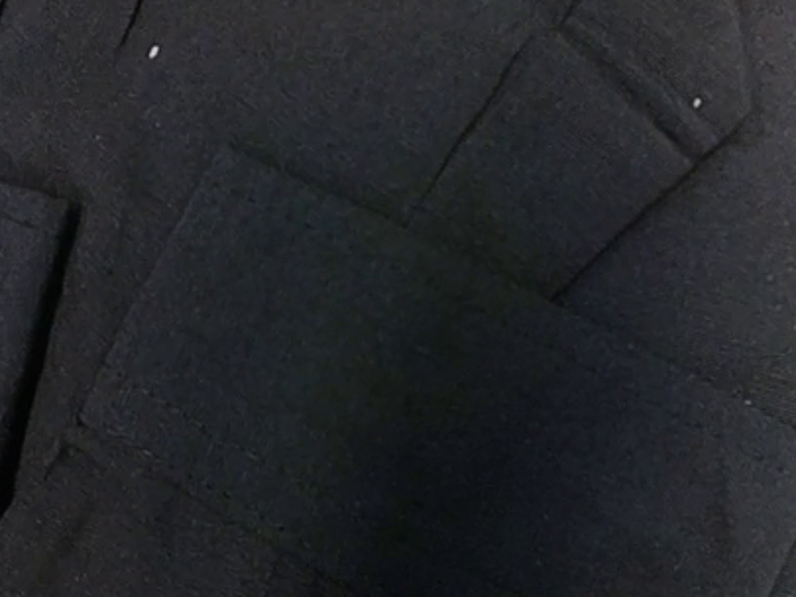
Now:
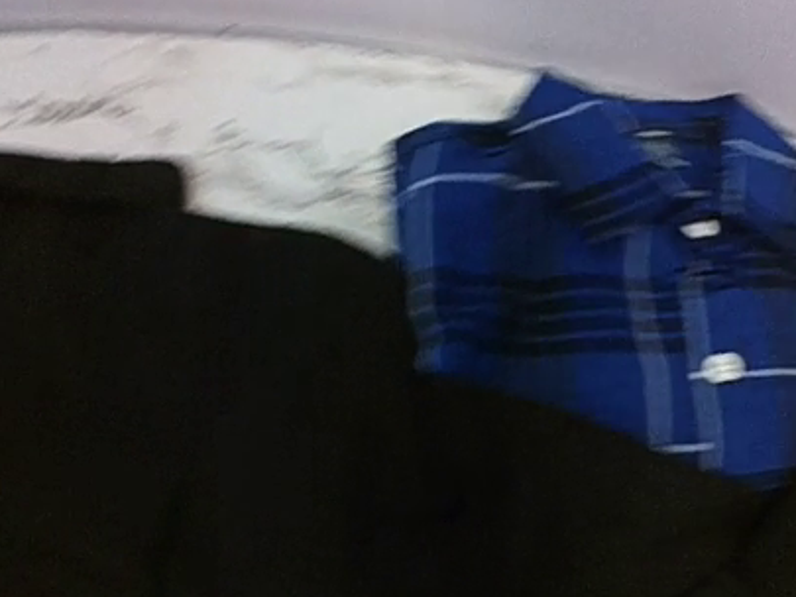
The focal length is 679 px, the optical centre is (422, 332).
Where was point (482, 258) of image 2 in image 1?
out of view
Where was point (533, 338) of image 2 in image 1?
out of view
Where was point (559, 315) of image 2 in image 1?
out of view
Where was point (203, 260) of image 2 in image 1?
out of view
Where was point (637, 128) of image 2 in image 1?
out of view
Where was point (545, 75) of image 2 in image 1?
out of view
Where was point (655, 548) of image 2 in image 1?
out of view
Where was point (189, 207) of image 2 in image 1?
out of view
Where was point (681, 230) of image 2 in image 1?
out of view
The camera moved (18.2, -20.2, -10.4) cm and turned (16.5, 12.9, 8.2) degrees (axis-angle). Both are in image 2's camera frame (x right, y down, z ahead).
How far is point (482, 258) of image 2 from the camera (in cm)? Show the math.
Match in image 1: out of view, so can't triangulate
Depth ≈ 29.0 cm
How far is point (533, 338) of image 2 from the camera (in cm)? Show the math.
Match in image 1: out of view, so can't triangulate
Depth ≈ 28.6 cm
